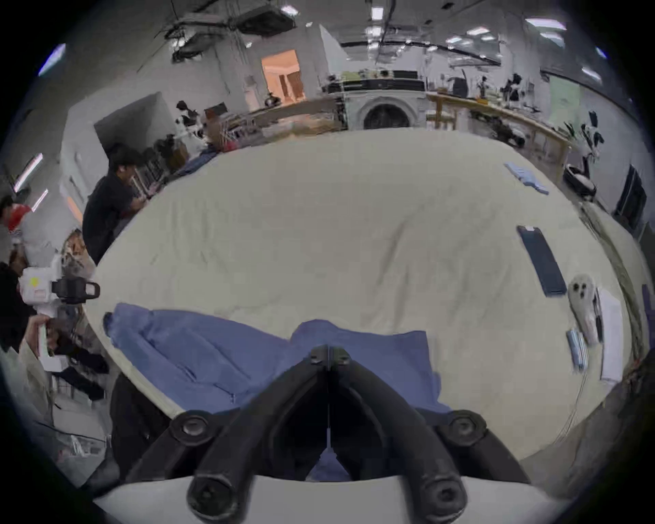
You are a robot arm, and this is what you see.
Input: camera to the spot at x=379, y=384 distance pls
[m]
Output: The spot at x=379, y=384 sits about 0.069 m away.
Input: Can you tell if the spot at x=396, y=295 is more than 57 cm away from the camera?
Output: no
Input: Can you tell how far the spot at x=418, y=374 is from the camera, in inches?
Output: About 6.6 in.
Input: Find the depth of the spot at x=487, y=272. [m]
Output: Maybe 0.242 m.
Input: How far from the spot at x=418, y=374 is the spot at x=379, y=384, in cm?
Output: roughly 13.9 cm
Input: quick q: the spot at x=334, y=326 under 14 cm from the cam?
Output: no
